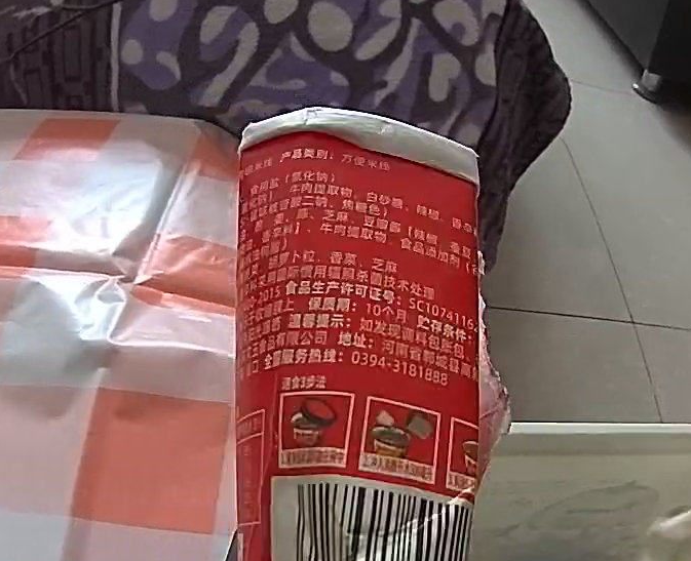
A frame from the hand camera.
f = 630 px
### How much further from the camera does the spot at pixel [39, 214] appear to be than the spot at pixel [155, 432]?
Approximately 8.5 cm.

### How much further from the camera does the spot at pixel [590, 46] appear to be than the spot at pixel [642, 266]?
Approximately 48.8 cm.

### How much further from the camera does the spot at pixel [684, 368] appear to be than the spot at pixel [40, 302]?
Approximately 36.1 cm.

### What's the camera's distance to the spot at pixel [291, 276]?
Approximately 9.2 cm.

